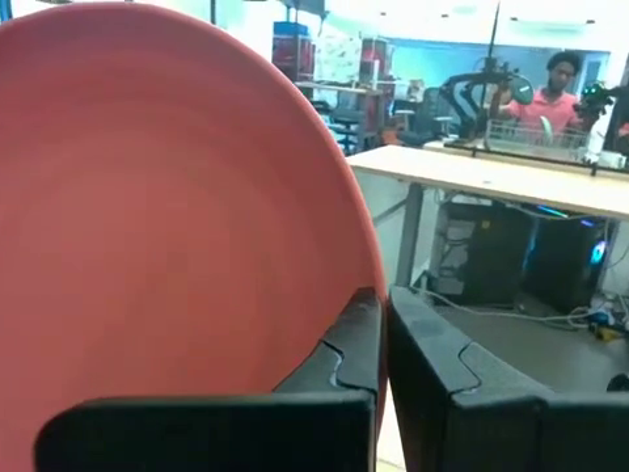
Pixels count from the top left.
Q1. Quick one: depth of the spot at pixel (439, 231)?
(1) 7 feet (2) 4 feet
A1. (1)

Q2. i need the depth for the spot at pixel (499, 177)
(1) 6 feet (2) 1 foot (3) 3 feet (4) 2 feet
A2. (1)

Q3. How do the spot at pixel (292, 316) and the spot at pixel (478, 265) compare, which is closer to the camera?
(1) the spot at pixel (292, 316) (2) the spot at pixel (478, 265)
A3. (1)

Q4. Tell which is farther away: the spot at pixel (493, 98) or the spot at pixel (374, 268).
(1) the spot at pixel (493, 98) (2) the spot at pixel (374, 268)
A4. (1)

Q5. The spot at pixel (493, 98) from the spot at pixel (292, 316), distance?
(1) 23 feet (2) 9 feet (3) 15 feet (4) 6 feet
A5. (2)

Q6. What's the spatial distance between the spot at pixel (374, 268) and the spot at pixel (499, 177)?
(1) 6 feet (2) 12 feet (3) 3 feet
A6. (1)

